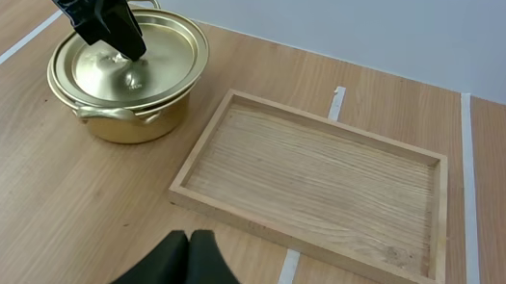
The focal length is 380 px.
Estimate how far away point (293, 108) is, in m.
0.442
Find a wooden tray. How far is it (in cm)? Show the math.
Location: (344, 194)
Edges: (200, 139), (445, 232)
Span in pixels = √((445 - 200)² + (232 - 139)²) = 262 px
True span ≈ 25.8 cm
Distance = focal length · true span / span in pixels = 380 · 25.8 / 262 = 37.4 cm
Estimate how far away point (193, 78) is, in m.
0.395
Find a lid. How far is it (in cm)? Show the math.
Location: (92, 74)
Edges: (59, 90), (204, 35)
Span in pixels = √((204 - 59)² + (90 - 35)²) = 155 px
True span ≈ 17.1 cm
Distance = focal length · true span / span in pixels = 380 · 17.1 / 155 = 41.9 cm
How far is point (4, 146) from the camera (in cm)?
41.5
